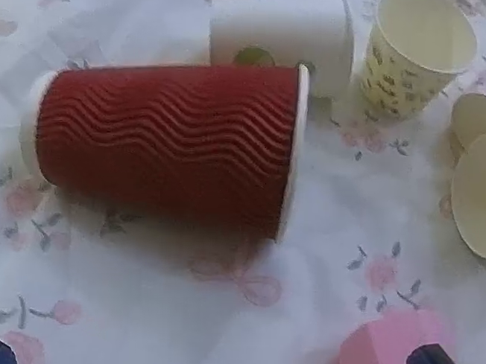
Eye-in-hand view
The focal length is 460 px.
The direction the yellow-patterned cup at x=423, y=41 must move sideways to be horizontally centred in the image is left.
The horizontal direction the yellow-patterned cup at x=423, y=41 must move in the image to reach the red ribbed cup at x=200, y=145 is left.
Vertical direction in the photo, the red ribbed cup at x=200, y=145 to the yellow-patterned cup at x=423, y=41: up.
